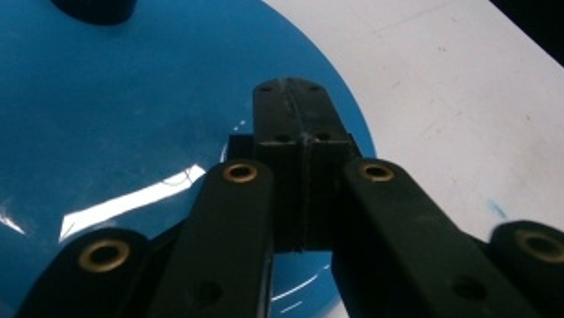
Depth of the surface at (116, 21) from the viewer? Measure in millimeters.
The camera is 108 mm from the surface at (116, 21).

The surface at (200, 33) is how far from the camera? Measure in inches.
4.9 in or so.

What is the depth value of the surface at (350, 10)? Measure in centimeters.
Depth: 25.2 cm.

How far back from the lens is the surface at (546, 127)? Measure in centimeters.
The camera is 30.5 cm from the surface at (546, 127).

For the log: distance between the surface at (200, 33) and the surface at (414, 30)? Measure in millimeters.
My estimate is 208 mm.

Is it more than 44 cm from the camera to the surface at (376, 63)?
no

